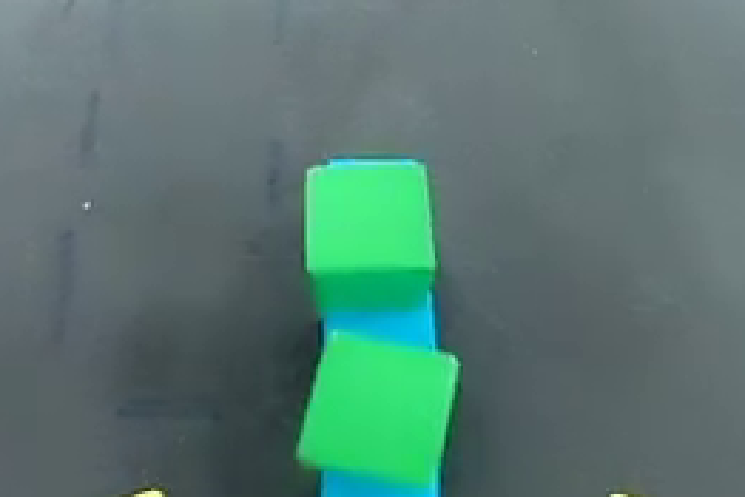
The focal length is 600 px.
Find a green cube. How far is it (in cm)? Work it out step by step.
Location: (376, 413)
Edges: (310, 397), (447, 423)
Apparent size = √((447 - 310)² + (423 - 397)²) = 139 px
Physical size ≈ 3.0 cm
Depth = focal length × physical size / apparent size = 600 × 3.0 / 139 = 12.9 cm
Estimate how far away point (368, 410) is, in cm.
12.8
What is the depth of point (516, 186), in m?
0.220
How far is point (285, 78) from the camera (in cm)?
24.0
